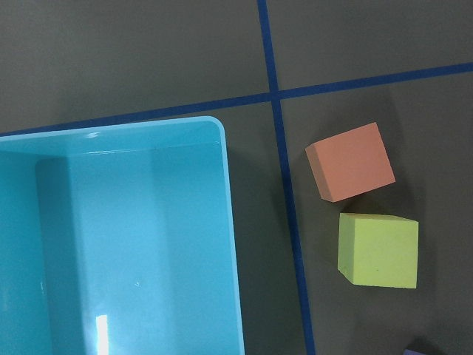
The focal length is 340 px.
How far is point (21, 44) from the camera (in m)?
0.407
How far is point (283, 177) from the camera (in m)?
0.393
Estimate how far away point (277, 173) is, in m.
0.394
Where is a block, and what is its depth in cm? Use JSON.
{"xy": [350, 166], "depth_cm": 33.4}
